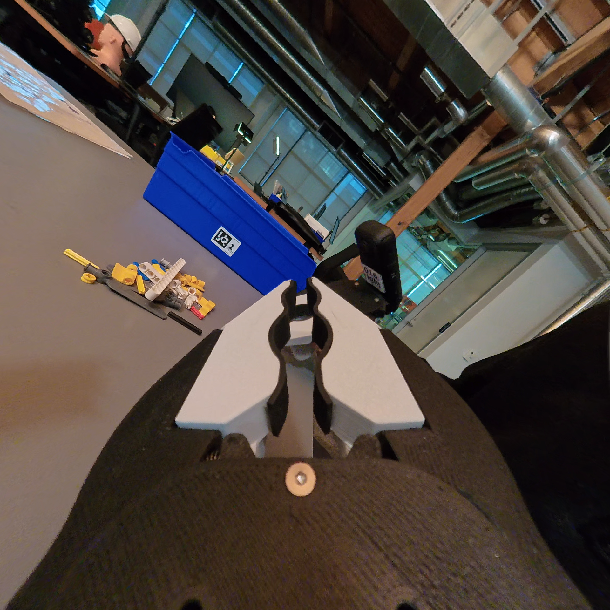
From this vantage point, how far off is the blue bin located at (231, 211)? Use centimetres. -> 39.1
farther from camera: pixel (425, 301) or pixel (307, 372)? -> pixel (425, 301)
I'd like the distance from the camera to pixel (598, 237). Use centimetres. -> 219.1
